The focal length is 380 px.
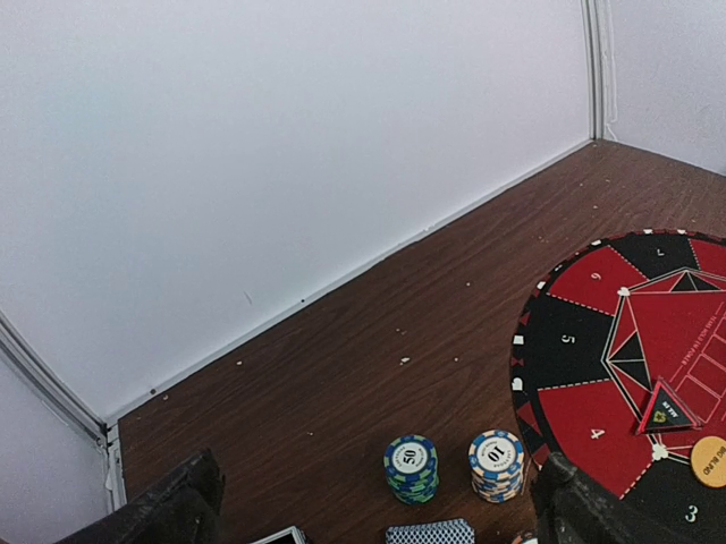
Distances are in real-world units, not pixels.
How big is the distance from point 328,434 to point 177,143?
362 mm

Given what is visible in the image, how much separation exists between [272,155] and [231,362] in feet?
0.887

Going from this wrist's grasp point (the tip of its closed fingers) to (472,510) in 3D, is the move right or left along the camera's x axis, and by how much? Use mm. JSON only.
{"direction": "right", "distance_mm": 78}

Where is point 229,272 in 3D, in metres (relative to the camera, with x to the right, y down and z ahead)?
(-0.191, -0.014, 0.484)

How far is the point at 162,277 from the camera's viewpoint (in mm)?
435

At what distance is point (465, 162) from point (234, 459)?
563 millimetres

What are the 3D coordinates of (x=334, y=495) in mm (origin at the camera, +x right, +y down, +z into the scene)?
(-34, 187, 299)

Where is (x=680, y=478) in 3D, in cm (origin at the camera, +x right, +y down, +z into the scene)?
(25.2, 16.1, 21.5)

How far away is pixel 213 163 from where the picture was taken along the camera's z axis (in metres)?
0.418

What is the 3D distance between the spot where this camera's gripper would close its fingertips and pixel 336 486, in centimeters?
25.0

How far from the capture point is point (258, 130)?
42.9cm

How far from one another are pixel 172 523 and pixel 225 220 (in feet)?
1.422

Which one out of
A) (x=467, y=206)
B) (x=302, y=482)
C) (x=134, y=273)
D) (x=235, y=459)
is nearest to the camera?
(x=302, y=482)

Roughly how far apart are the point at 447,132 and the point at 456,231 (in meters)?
0.164

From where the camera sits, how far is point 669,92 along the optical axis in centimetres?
58.2

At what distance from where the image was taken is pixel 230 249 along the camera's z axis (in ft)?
1.549

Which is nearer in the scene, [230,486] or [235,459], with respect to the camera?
[230,486]

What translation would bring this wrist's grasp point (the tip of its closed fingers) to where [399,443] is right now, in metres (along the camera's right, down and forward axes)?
(0.020, 0.072, 0.185)

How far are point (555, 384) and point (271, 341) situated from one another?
13.50 inches

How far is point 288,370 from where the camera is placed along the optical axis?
1.426ft

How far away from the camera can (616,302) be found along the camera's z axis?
0.383 meters

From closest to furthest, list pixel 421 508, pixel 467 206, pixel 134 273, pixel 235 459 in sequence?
1. pixel 421 508
2. pixel 235 459
3. pixel 134 273
4. pixel 467 206

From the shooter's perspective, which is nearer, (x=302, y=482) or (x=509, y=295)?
(x=302, y=482)

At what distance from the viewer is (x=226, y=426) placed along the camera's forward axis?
38.6cm

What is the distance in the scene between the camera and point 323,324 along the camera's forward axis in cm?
48.6

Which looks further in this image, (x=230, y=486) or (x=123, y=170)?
(x=123, y=170)

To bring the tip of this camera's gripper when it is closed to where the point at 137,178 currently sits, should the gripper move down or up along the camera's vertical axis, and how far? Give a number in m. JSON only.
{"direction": "up", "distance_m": 0.174}
